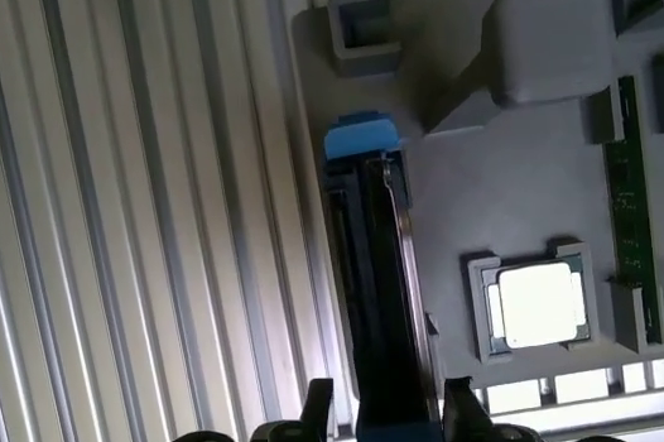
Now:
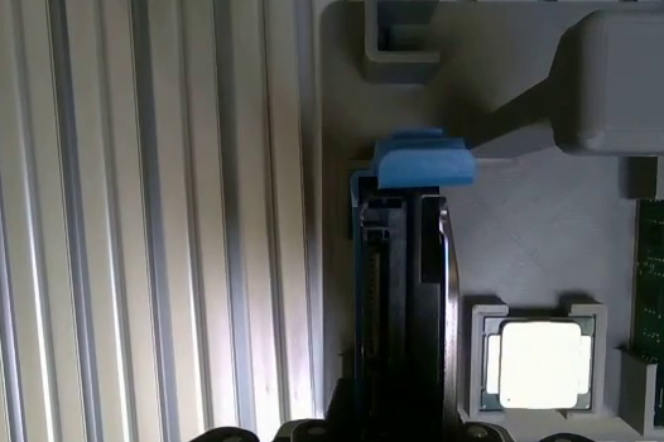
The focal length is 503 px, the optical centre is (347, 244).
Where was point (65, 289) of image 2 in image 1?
[92, 294]
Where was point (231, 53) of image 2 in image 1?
[215, 65]
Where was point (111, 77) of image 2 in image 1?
[110, 99]
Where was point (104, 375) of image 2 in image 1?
[135, 368]
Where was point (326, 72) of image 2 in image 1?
[301, 71]
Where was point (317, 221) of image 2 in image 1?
[310, 206]
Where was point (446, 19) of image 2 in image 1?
[402, 10]
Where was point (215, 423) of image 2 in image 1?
[240, 400]
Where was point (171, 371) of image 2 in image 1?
[195, 357]
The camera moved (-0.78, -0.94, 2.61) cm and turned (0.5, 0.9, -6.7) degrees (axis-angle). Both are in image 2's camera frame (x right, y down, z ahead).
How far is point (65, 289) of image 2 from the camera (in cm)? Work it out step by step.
Same point in image 1: (92, 294)
Lens distortion: small
Without the rotation = (92, 294) rotated by (-0.5, -0.9, 6.7) degrees = (77, 268)
Shift in y = 268 - 289 = -21 px
Pixels from centre = 268 - 244 = 24 px
Depth = (focal length * move down - pixels from centre * move ahead) / shift = (503 * (-0.94) - 24 * 2.61) / (-21) = (-472.82 - 62.64) / (-21) = -535.46 / (-21) = 25.5 cm
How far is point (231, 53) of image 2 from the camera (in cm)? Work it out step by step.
Same point in image 1: (215, 65)
Lens distortion: small
Without the rotation = (215, 65) rotated by (-0.5, -0.9, 6.7) degrees = (229, 55)
Shift in x = 229 - 231 = -2 px, too small to triangulate
Estimated depth ≈ 24.6 cm
